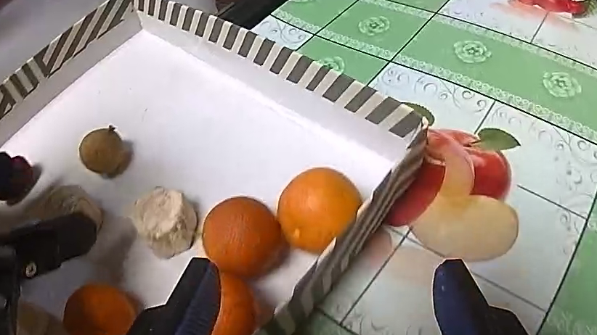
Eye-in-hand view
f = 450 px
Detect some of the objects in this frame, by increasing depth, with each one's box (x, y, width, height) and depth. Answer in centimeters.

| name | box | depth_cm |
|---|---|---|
| orange fruit | [201, 197, 84, 82] | 15.9 |
| orange fruit | [277, 168, 85, 86] | 16.0 |
| beige round food piece | [131, 187, 67, 72] | 17.7 |
| small brown round fruit | [78, 127, 53, 51] | 20.5 |

